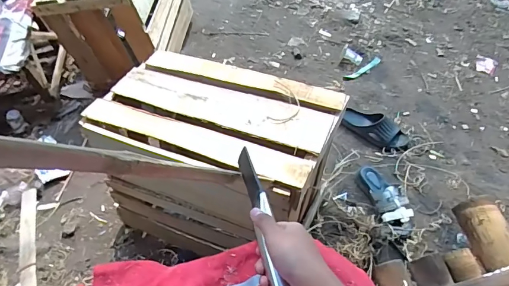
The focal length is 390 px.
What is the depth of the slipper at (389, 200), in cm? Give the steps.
Edge pixels: (364, 166), (409, 232)
Physical size parallel to the image plane ≈ 24.9 cm
Size in pixels = √((409 - 364)² + (232 - 166)²) = 80 px
Distance = focal length × physical size / size in pixels = 390 × 24.9 / 80 = 121.4 cm
